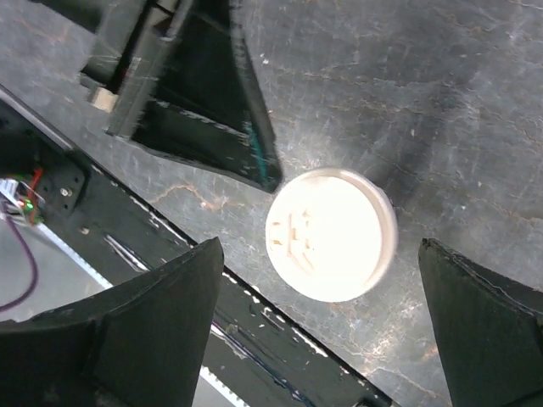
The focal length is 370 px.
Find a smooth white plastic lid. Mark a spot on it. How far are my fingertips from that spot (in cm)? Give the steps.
Where the fingertips would meet: at (320, 246), depth: about 15.0 cm
Smooth white plastic lid: at (332, 232), depth: about 23.2 cm
Forward = object depth - fingertip depth = 23.2 - 15.0 = 8.2 cm
Right of the fingertips: about 0.7 cm
Down from the fingertips: about 0.1 cm
Total distance = sqrt(forward^2 + right^2 + down^2) = sqrt(8.2^2 + 0.7^2 + 0.1^2) = 8.2 cm
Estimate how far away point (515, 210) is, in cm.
30.8
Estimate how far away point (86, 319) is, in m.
0.070
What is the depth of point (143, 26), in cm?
14.8
